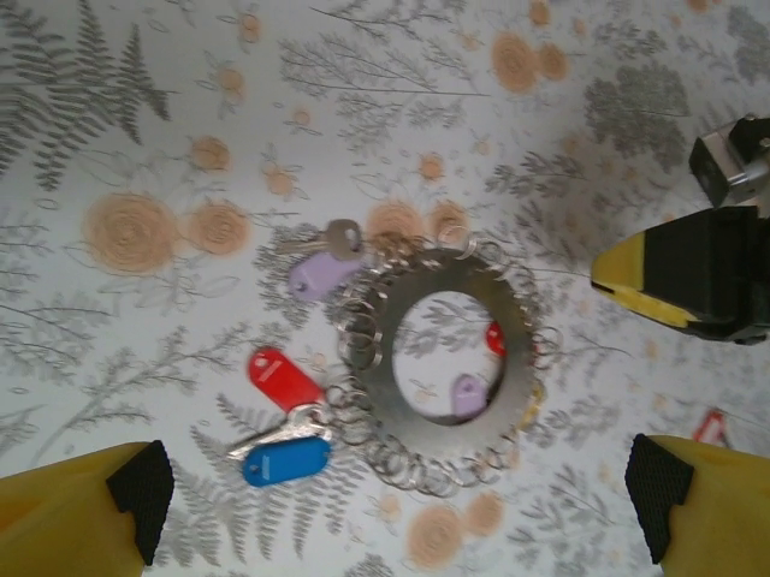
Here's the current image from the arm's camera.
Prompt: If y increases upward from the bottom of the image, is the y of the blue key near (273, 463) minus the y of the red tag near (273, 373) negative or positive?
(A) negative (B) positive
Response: (A)

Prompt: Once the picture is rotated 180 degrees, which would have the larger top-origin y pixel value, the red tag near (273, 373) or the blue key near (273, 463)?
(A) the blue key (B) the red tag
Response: (B)

